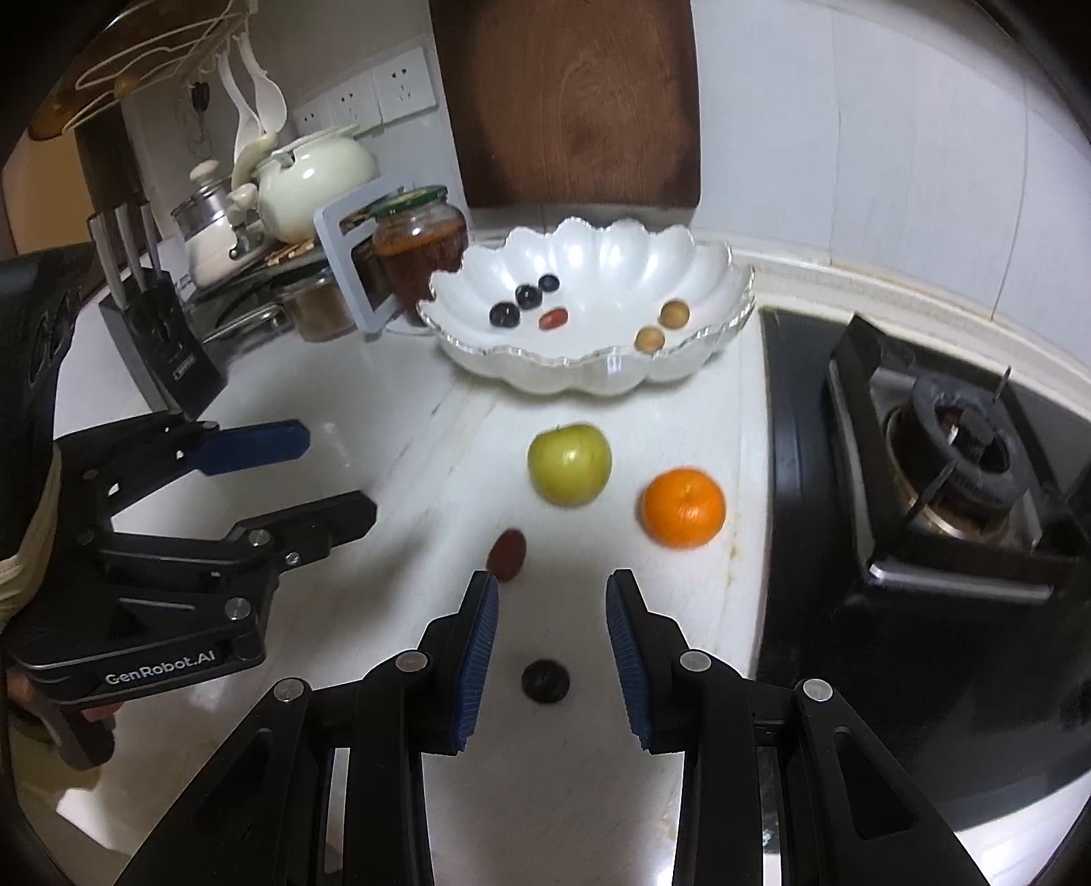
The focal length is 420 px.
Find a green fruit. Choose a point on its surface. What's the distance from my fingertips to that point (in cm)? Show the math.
Where the fingertips would meet: pixel (555, 584), depth ≈ 12.9 cm
Green fruit: pixel (570, 463), depth ≈ 22.3 cm
Forward = object depth - fingertip depth = 22.3 - 12.9 = 9.4 cm
Right of the fingertips ≈ 0.9 cm
Down from the fingertips ≈ -3.9 cm
Straight-line distance = √(forward² + right² + down²) = √(9.4² + 0.9² + (-3.9)²) = 10.2 cm
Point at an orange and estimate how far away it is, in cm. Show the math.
Position in the image: (683, 509)
Edge pixels: (653, 539), (712, 479)
Size in the image = √((712 - 653)² + (539 - 479)²) = 84 px
True size ≈ 4.4 cm
Distance = focal length × true size / size in the image = 420 × 4.4 / 84 = 22.0 cm
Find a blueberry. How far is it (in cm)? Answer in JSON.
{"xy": [505, 312], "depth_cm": 37.0}
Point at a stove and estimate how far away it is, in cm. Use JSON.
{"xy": [903, 585], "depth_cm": 16.9}
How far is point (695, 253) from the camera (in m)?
0.36
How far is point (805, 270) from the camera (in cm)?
36.1
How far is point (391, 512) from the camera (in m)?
0.27
